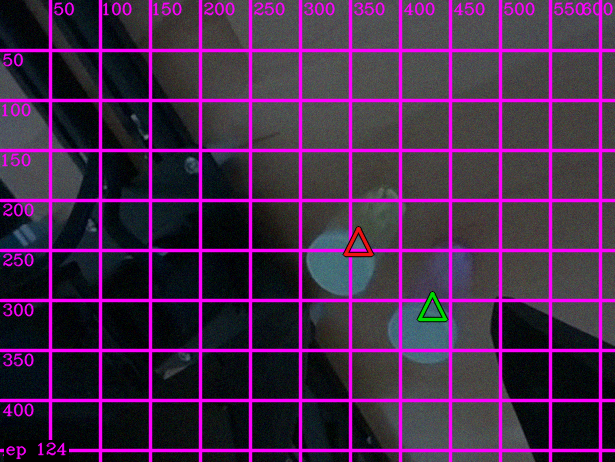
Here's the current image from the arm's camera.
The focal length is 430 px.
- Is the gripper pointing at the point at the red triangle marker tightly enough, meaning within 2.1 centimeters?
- Yes.
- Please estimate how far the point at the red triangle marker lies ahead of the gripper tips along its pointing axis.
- Roughly 5.7 centimeters.
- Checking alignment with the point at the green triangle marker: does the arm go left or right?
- From what I can see, right.
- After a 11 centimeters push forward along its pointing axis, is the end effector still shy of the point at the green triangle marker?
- No.
